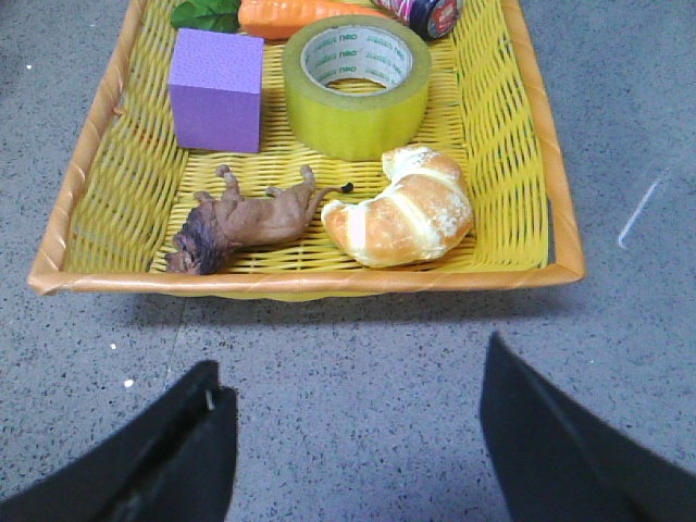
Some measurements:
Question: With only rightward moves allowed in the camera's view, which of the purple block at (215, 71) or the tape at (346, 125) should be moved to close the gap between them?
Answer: the purple block

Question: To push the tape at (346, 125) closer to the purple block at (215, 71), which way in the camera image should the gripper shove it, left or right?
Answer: left

